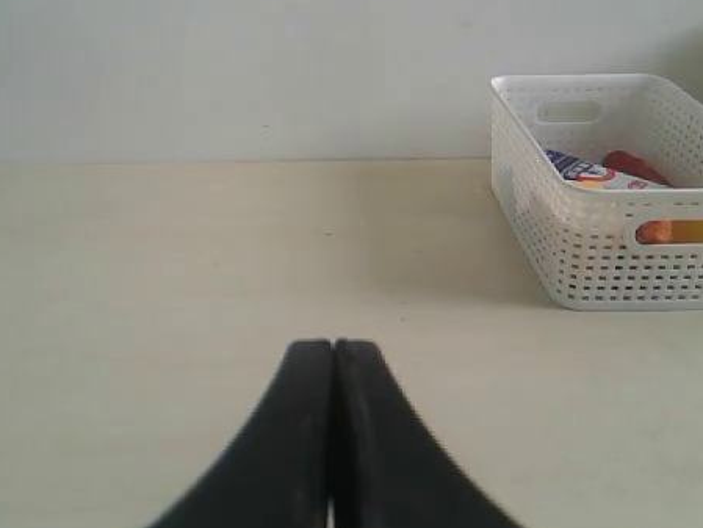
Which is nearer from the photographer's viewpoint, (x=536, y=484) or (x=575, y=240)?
(x=536, y=484)

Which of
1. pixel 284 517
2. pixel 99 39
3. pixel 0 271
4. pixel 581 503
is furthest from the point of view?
pixel 99 39

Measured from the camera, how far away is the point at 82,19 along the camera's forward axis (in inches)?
23.40

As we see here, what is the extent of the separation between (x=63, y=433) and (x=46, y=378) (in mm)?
47

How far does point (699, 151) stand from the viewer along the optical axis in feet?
1.82

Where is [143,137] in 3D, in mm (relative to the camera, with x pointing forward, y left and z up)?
(655, 180, 109)

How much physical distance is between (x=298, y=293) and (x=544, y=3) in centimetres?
31.7

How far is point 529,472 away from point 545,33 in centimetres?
38.6

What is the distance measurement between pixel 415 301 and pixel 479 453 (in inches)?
5.10

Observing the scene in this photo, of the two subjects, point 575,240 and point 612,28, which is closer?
point 575,240

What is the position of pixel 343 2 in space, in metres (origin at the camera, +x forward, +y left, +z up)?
(0.599, 0.006, 0.208)

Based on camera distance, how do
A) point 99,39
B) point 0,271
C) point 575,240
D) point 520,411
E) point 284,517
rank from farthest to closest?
1. point 99,39
2. point 0,271
3. point 575,240
4. point 520,411
5. point 284,517

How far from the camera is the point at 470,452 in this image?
0.39 m

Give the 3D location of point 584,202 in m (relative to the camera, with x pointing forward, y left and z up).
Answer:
(0.445, -0.134, 0.035)

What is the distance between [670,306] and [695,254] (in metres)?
0.04

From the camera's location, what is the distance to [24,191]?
62.0 centimetres

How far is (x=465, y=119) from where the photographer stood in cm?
66.5

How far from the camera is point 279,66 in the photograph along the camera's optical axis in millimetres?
627

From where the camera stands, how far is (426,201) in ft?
2.01

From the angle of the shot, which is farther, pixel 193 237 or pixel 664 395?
pixel 193 237

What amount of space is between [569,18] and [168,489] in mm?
473

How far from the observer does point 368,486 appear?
7.9 centimetres

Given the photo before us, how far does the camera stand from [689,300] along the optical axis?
49.1 centimetres
